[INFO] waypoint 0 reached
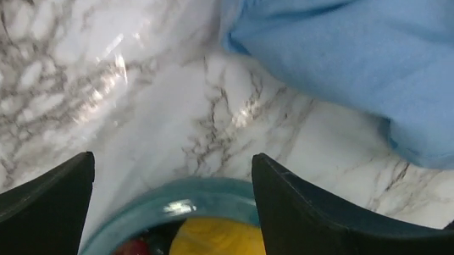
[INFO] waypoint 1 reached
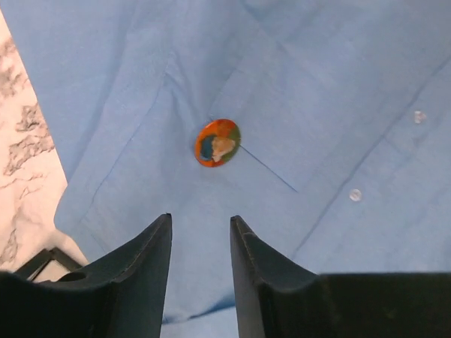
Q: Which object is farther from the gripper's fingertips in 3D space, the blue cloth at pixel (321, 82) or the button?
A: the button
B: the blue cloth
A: B
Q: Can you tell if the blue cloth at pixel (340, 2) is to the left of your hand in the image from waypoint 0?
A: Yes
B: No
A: B
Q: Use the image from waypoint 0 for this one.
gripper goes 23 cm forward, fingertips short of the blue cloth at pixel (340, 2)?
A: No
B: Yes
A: A
